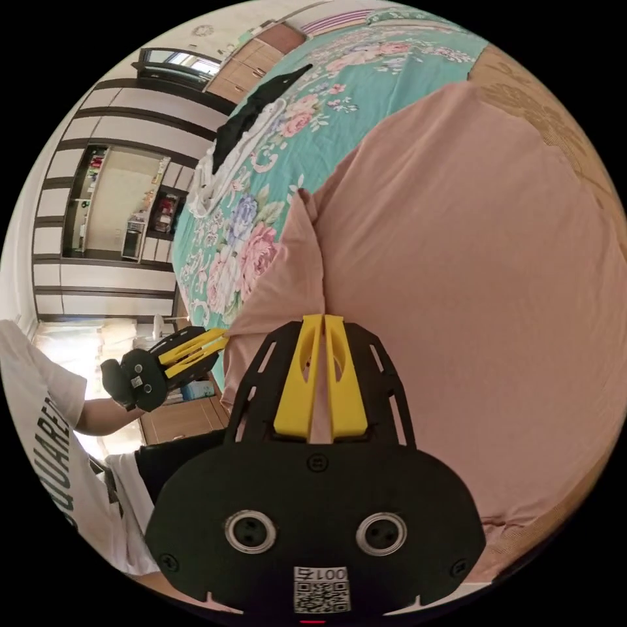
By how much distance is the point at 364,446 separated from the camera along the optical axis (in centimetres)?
4.8

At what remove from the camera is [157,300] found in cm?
288.4

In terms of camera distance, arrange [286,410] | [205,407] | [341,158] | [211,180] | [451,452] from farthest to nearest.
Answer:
[205,407]
[211,180]
[341,158]
[451,452]
[286,410]

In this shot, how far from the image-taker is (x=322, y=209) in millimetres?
217

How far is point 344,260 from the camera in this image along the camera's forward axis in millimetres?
198

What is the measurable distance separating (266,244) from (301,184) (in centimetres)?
11.9

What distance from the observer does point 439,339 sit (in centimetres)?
14.4

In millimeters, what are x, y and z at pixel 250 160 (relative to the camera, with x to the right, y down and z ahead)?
(-172, -421, 359)

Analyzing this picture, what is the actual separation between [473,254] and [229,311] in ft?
1.326

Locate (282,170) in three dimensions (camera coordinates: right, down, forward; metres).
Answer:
(-0.064, -0.287, 0.283)

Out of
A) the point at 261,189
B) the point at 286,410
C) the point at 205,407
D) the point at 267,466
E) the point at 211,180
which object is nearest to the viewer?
the point at 267,466

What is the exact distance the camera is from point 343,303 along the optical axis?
19.8 centimetres

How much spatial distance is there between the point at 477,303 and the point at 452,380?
0.073 m

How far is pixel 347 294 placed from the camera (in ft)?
0.643

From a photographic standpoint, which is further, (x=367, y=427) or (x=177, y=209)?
(x=177, y=209)

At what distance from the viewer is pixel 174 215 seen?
241.3 centimetres

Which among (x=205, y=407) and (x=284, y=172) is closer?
(x=284, y=172)

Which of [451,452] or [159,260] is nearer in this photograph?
[451,452]

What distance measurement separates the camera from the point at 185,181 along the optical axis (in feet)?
6.904

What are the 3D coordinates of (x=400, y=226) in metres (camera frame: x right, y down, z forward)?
(0.088, -0.097, 0.165)

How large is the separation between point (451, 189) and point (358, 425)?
0.228 metres

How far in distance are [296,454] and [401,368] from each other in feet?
0.478

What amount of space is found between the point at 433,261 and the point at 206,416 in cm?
253.1
